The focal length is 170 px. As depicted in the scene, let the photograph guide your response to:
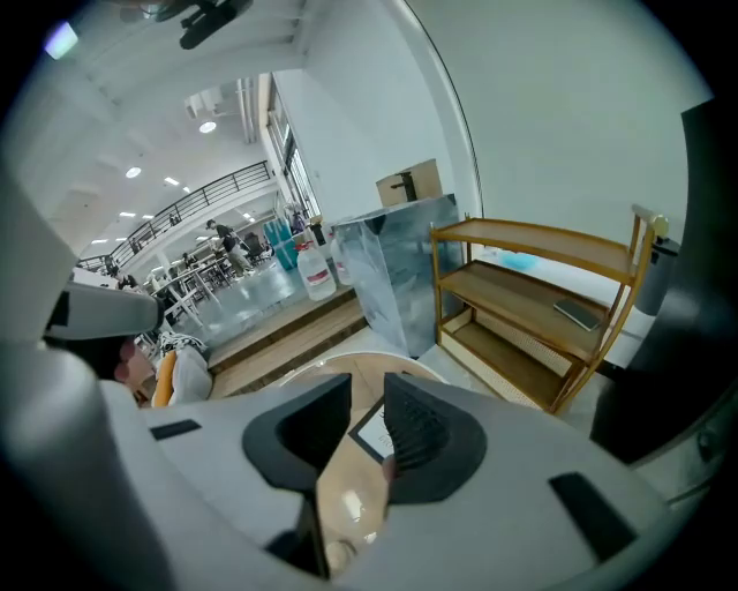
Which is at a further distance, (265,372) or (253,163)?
(253,163)

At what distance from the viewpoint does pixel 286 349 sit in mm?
1221

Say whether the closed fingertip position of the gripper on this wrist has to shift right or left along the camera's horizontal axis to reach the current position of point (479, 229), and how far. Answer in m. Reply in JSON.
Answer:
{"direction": "right", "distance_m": 0.408}

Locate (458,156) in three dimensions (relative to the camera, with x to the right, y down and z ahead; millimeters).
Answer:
(447, -686, 693)

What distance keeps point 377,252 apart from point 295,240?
240.9cm

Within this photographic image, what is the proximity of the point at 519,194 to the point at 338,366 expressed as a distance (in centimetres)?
113.1

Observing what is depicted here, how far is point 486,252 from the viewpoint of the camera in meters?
0.943

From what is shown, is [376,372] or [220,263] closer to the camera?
[376,372]

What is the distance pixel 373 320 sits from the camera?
3.780 ft

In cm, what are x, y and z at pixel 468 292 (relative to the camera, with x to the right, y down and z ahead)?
(38.8, 0.0, 63.1)

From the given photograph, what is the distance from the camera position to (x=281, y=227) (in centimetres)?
240.8

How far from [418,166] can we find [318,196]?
1892mm

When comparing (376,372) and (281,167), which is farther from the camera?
(281,167)

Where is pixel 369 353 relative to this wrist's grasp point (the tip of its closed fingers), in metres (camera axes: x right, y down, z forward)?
(0.007, 0.138, 0.420)

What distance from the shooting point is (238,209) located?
438.0cm

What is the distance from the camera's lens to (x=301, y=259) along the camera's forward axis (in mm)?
1396

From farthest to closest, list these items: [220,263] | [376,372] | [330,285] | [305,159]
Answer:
[220,263] → [305,159] → [330,285] → [376,372]

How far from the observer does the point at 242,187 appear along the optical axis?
415.2cm

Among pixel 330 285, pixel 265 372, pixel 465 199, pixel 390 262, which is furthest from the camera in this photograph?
pixel 330 285

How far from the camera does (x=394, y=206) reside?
1035 millimetres

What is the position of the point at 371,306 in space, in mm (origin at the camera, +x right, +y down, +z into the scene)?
(13, 84, 1039)

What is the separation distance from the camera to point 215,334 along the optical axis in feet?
4.630

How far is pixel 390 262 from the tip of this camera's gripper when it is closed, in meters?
0.599

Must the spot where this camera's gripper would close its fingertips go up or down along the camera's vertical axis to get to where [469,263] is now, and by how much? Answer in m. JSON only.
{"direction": "up", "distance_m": 0.197}

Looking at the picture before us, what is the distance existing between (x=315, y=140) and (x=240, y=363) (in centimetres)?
239.0

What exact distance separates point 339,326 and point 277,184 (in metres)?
5.602

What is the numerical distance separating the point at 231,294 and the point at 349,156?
2806 millimetres
